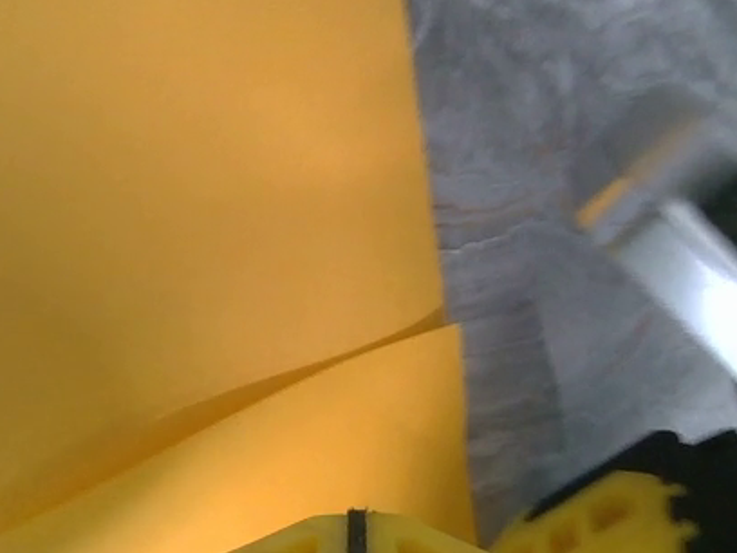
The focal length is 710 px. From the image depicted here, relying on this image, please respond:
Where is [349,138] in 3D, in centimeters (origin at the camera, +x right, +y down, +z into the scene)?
(-0.4, -2.5, 13.2)

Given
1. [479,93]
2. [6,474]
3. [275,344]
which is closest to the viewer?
[6,474]

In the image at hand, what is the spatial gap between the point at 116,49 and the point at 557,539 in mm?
125

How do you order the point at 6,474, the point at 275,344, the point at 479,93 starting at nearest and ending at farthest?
the point at 6,474, the point at 275,344, the point at 479,93

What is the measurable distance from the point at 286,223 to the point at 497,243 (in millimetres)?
53

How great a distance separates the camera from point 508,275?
16.0 cm

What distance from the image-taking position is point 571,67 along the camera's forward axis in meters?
0.167

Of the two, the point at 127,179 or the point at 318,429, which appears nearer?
the point at 127,179

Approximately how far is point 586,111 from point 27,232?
128mm

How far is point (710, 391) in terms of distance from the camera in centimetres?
21.6

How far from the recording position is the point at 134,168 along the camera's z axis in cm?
10.8

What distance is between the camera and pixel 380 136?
13.5 centimetres

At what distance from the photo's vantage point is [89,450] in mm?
108

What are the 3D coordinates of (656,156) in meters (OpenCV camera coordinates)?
(0.039, -0.016, 0.097)

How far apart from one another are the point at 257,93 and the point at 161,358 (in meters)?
0.047

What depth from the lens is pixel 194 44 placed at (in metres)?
0.113

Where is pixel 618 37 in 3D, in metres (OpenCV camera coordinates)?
(0.061, -0.059, 0.176)

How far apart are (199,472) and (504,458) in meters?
0.076

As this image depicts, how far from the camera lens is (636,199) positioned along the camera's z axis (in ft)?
0.304

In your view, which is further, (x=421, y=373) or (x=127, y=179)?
(x=421, y=373)

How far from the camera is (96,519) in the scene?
0.109m

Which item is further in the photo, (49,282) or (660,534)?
(660,534)
